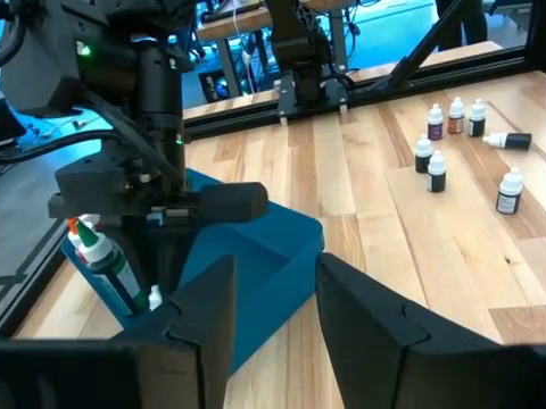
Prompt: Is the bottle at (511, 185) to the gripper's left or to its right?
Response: Right.

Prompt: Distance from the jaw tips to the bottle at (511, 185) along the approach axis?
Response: 0.241 metres.

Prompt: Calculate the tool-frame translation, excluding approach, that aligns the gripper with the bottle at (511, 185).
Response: Right 0.245 metres / down 0.044 metres.

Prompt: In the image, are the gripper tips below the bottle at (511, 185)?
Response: Yes.

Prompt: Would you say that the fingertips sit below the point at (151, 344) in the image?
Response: No.

